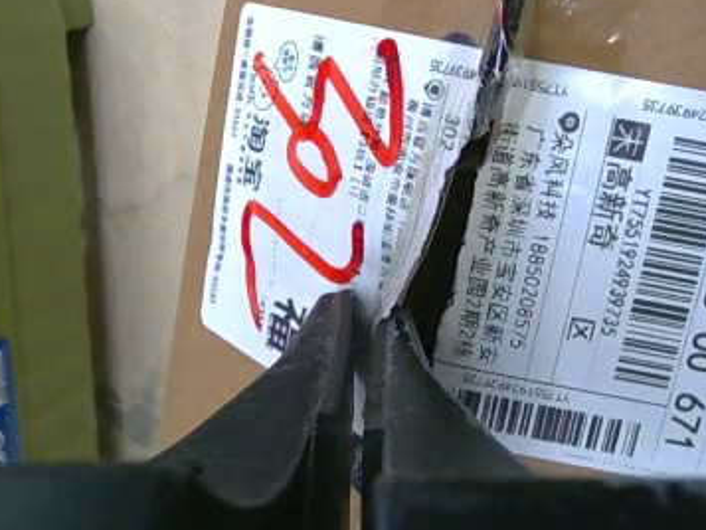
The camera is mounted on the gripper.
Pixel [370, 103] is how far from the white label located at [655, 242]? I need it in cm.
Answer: The distance from the white label located at [655, 242] to pixel [370, 103] is 6.0 cm.
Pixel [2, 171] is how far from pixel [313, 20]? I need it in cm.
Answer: The distance from pixel [313, 20] to pixel [2, 171] is 14.4 cm.
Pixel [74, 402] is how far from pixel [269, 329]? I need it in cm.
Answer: The distance from pixel [269, 329] to pixel [74, 402] is 16.7 cm.
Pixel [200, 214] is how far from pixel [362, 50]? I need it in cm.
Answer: The distance from pixel [362, 50] to pixel [200, 214] is 4.7 cm.
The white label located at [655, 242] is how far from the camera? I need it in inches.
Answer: The estimated depth of the white label located at [655, 242] from the camera is 5.4 in.
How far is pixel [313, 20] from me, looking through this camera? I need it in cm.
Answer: The camera sees pixel [313, 20] at a depth of 15.2 cm.
